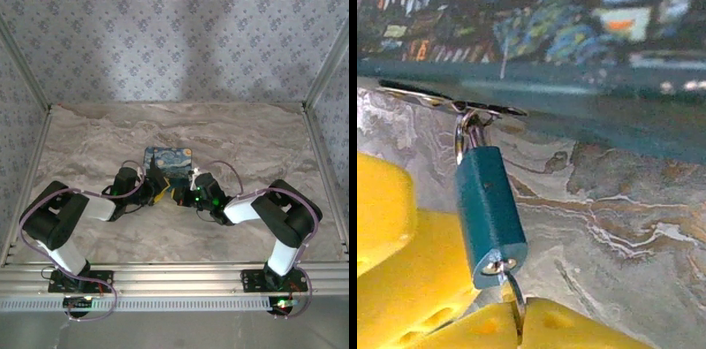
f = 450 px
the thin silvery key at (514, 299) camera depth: 4 in
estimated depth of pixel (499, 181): 4 in
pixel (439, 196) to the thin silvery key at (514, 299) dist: 4 in
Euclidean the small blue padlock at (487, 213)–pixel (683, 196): 2 in
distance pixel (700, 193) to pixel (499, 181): 2 in
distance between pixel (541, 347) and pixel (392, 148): 7 in
